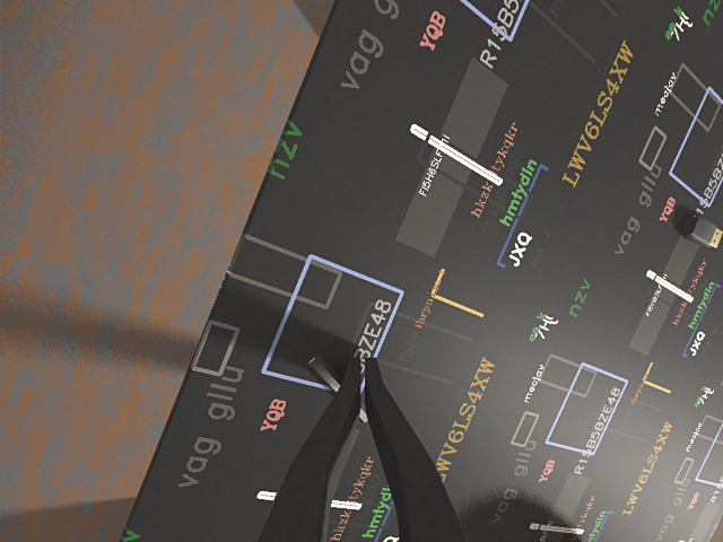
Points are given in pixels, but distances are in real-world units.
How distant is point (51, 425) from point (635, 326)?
1.299 m

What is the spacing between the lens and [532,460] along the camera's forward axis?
20.6cm

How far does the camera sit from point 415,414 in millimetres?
172

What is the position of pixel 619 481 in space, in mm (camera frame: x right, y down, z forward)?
(205, 167, 238)

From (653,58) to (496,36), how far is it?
11.2 centimetres

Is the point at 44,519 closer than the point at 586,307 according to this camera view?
No

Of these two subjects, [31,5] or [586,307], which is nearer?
[586,307]

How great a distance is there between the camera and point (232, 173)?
86.8 centimetres

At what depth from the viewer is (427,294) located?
161 mm

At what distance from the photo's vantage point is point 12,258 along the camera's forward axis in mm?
759

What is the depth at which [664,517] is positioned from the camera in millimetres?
266

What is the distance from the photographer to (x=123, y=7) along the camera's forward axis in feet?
2.432

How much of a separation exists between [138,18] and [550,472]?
3.852 ft

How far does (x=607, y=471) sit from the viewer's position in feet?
0.759

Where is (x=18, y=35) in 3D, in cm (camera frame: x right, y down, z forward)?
(-79.7, -54.8, 69.7)

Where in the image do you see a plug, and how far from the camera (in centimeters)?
[702, 232], 20.5 centimeters

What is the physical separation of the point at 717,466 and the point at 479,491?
26.9cm

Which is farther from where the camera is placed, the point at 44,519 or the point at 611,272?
the point at 44,519
